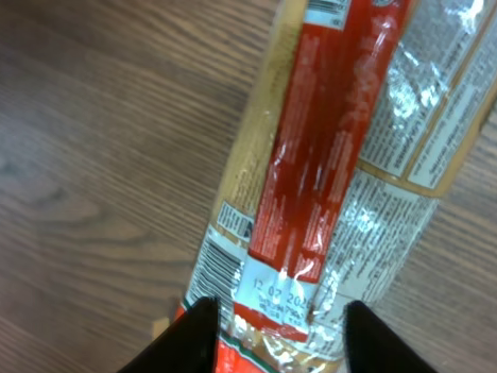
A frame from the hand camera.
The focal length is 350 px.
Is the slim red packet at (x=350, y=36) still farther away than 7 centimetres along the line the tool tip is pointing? nope
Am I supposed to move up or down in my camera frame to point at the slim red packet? up
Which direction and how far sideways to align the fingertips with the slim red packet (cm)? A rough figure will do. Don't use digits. two centimetres to the right
